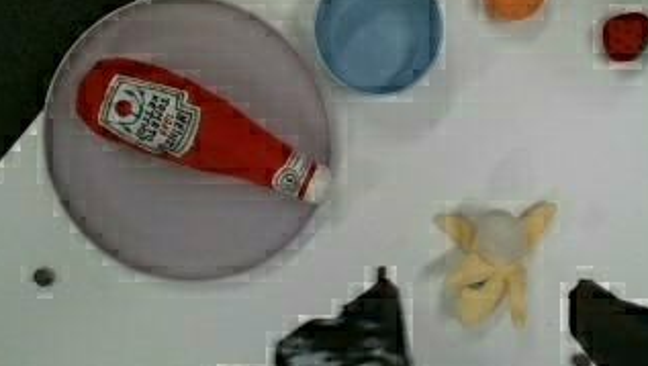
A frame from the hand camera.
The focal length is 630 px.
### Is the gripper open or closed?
Open

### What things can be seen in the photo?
Ketchup bottle, plate, blue bowl, yellow toy, orange object, red object, gripper

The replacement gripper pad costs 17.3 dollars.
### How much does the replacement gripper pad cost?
17.3 dollars

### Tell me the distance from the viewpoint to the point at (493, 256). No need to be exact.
55 cm.

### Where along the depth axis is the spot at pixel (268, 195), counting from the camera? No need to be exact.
58 cm.

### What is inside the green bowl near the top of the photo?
The bowl near the top is blue, not green, and it looks empty.

